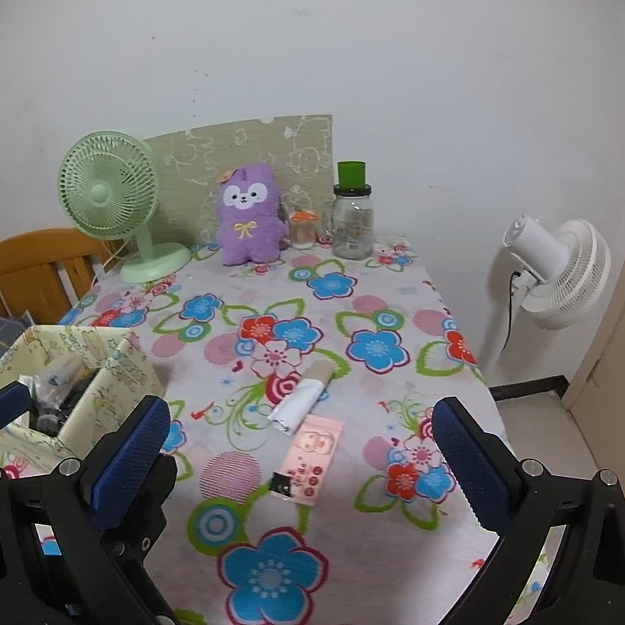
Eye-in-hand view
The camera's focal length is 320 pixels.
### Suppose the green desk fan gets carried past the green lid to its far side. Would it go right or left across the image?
Right

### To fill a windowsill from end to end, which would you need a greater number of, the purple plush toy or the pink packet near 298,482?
The pink packet

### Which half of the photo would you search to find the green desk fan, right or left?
Left

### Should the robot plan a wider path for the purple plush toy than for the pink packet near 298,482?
Yes

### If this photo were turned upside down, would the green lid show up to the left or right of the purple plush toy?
Left

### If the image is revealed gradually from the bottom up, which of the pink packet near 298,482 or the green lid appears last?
The green lid

